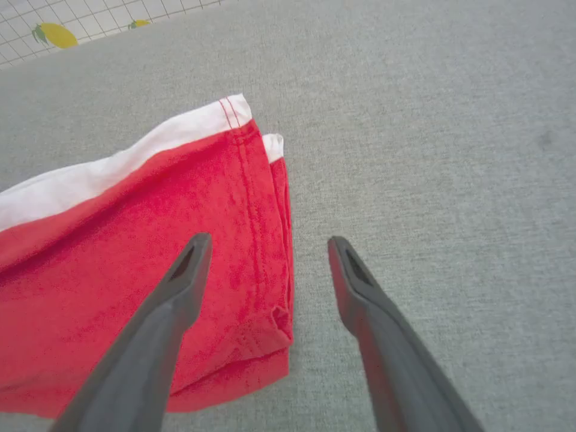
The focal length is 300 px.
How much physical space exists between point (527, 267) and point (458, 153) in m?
0.069

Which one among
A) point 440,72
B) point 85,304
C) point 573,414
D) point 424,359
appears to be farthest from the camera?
point 440,72

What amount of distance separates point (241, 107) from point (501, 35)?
0.665 feet

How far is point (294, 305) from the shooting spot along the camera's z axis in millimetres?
150

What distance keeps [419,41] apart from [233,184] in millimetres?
184

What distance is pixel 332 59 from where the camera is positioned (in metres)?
0.233

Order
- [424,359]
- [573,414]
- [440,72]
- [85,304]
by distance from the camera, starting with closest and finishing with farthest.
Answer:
[424,359], [573,414], [85,304], [440,72]

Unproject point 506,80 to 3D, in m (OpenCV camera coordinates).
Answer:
(0.142, -0.088, 0.203)

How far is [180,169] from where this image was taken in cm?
17.8

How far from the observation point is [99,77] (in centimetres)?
27.9

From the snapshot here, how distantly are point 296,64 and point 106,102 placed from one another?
0.171 metres

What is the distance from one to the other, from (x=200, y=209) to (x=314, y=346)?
3.80 inches

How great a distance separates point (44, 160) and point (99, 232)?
11.4 centimetres

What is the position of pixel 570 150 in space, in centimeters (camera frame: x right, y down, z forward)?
(15.5, -3.6, 17.3)

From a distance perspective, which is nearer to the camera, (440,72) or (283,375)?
(283,375)

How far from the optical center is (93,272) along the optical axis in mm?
162

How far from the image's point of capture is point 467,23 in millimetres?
240

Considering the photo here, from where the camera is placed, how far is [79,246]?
168 mm

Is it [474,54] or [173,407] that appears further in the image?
[474,54]

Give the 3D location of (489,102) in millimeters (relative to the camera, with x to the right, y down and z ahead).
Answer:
(125, -70, 194)

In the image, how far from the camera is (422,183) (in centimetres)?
17.0

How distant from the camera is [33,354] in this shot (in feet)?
0.467

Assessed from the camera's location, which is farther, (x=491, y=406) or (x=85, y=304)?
(x=85, y=304)
